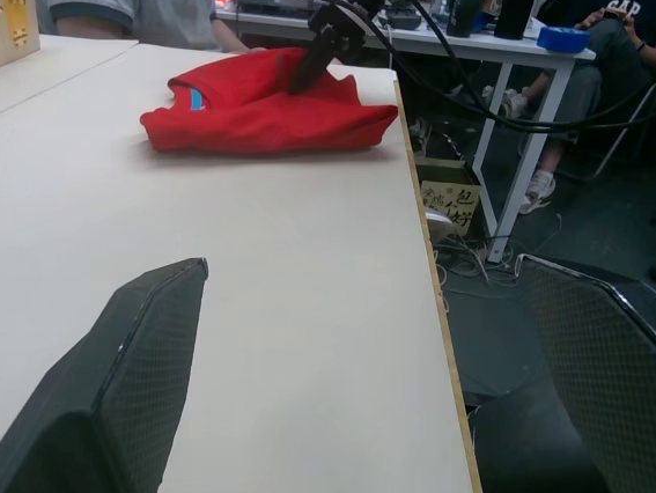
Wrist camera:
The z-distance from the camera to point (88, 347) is 6.3cm.
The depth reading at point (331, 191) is 35.2cm.
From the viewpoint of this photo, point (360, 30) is 43.6cm away.
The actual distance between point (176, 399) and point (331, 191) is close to 28.2cm.
